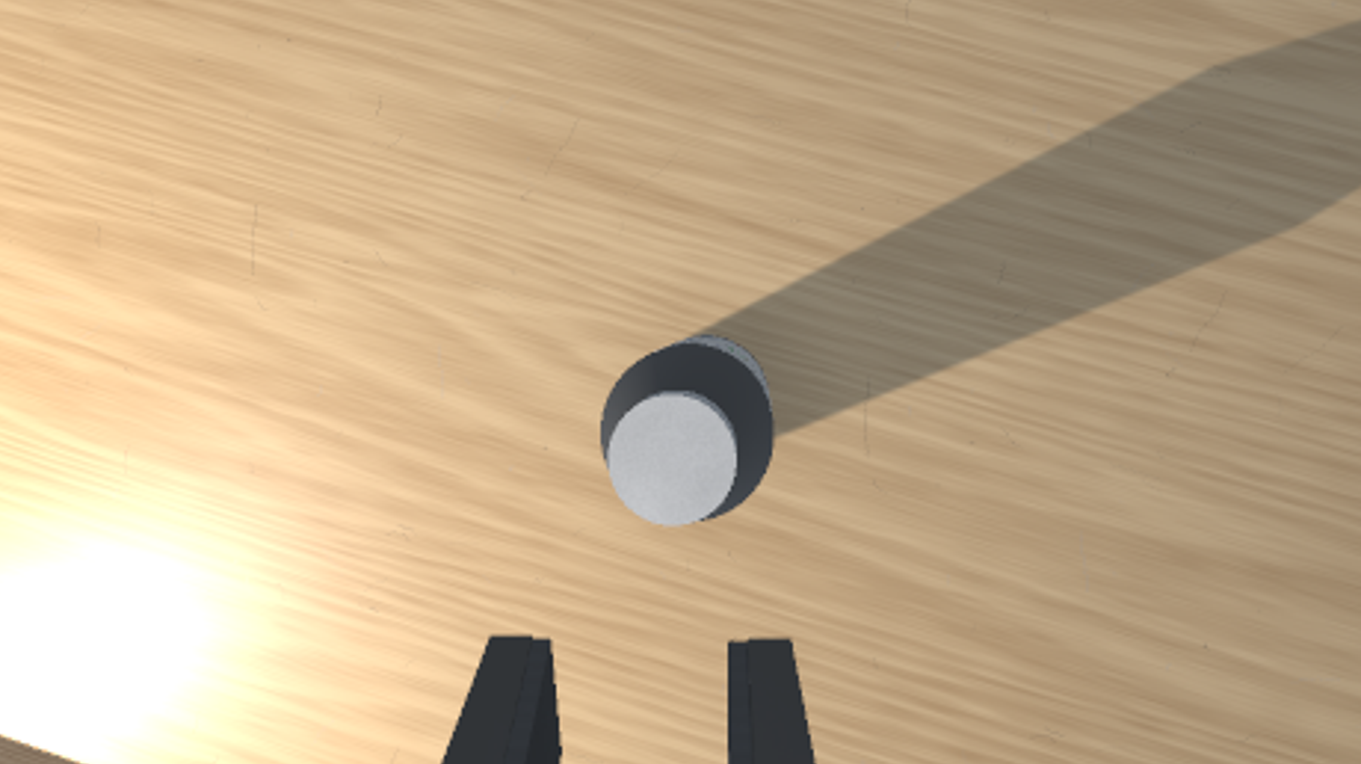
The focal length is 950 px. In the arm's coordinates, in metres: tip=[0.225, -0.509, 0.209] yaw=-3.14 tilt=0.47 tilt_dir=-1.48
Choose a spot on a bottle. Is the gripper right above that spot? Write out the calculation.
Bottle: pixel (684, 433)
Going straight down, the gripper lands at: (698, 506)
Error right in the picture ~ -0.002 m
Error up in the picture ~ 0.022 m
Picture right, in the arm's axes = (cos(yaw), sin(yaw)) = (cos(-3.14), sin(-3.14)) = (-1.000, -0.002)
Picture up, in the arm's axes = (-sin(yaw), cos(yaw)) = (0.002, -1.000)
Move = error right * picture right + error up * picture up = -0.002 * (-1.000, -0.002) + 0.022 * (0.002, -1.000) = (0.002, -0.022) m
Goal = tip + move = (0.225, -0.509) + (0.002, -0.022) = (0.227, -0.531) m
Distance to move = sqrt(0.002**2 + (-0.022)**2) = 0.022 m
Lined up (within 0.02 m)? 0.022 >= 0.02, so no
